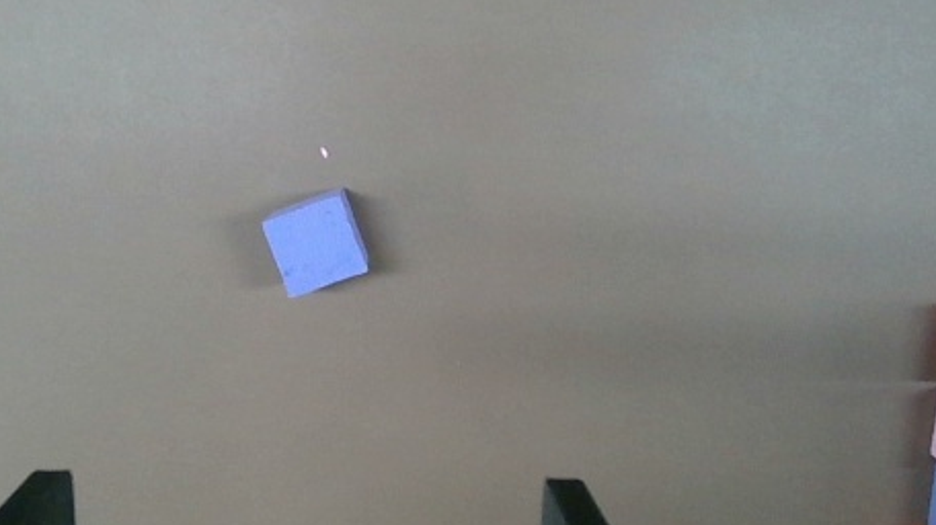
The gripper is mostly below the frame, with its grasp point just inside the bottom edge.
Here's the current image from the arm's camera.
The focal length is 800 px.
camera range to the light blue block seen at <315, 238>: 23 inches.
Wrist camera up/down from the gripper's centerline toward the light blue block seen at <315, 238>: Up.
